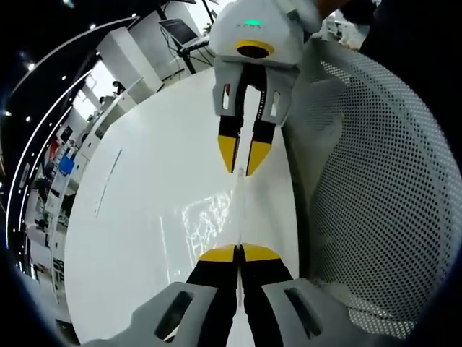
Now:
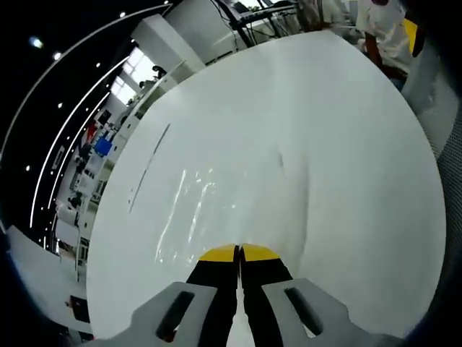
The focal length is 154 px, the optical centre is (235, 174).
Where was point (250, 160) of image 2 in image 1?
[159, 176]
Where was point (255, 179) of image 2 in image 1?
[160, 186]
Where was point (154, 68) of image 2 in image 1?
[114, 83]
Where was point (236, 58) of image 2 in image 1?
[174, 90]
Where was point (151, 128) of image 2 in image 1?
[109, 151]
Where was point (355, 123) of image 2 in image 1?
hidden
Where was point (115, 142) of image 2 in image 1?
[77, 160]
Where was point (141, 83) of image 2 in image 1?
[102, 98]
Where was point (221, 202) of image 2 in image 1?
[145, 201]
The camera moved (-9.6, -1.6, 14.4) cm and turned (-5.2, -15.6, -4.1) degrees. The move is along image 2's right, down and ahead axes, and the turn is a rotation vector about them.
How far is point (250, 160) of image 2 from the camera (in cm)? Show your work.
In image 1: (159, 176)
Lens distortion: too large to triangulate
Depth by eye ≈ 20.1 cm
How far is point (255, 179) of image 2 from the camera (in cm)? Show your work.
In image 1: (160, 186)
Lens distortion: too large to triangulate
Depth by eye ≈ 18.3 cm
